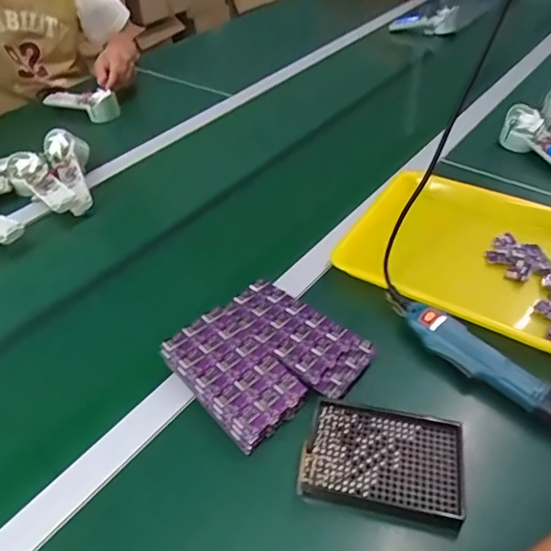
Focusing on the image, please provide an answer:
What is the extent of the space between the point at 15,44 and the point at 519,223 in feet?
3.601

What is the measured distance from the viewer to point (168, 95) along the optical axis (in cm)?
111.3

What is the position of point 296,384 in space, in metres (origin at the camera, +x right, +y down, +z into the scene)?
(0.021, 0.109, 0.477)

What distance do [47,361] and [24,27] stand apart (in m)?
0.739

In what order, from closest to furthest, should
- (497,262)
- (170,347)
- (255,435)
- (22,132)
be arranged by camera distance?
(255,435) → (170,347) → (497,262) → (22,132)

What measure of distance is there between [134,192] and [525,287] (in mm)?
1037

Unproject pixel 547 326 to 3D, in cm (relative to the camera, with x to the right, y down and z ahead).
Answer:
(30.3, 5.7, 53.0)

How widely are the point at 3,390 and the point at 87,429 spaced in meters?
0.178

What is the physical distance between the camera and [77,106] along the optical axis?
995mm

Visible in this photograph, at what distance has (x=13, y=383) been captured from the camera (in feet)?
3.065

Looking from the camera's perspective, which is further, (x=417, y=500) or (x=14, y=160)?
(x=14, y=160)

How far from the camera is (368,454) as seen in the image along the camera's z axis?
1.433 ft

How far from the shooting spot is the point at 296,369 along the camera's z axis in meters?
0.485

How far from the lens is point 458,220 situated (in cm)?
71.2

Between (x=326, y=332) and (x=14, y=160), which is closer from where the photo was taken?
(x=326, y=332)

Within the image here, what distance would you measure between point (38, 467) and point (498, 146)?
3.416 ft

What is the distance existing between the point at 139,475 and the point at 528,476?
1.235 feet

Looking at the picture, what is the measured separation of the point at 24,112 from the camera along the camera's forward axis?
1.127 meters

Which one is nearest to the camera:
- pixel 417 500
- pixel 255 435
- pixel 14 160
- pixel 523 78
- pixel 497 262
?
pixel 417 500

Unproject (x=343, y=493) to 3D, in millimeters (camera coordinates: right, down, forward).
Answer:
(59, 190, 415)

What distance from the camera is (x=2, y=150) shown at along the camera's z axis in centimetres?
118.5

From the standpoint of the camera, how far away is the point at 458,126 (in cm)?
110.1

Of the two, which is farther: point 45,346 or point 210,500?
point 45,346
